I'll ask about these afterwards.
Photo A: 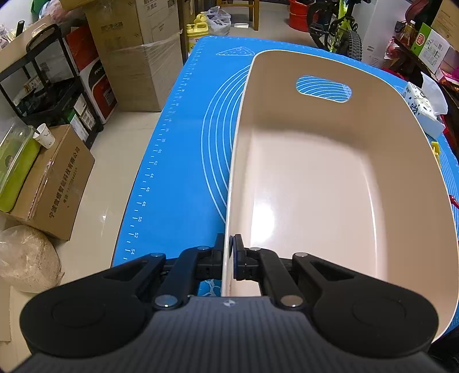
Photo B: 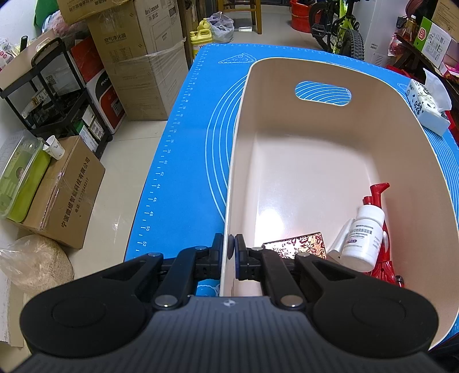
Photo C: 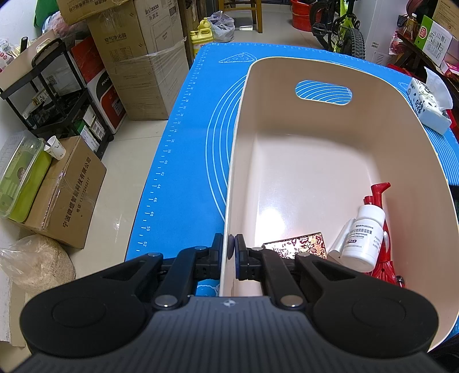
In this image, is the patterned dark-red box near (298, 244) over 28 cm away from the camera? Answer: no
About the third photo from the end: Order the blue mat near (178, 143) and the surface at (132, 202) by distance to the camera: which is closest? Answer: the surface at (132, 202)
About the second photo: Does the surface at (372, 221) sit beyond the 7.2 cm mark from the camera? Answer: yes
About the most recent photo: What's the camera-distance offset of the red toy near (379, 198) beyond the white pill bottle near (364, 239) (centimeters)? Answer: 3.6 cm
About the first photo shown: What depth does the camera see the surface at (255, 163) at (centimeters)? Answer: 26.6 cm
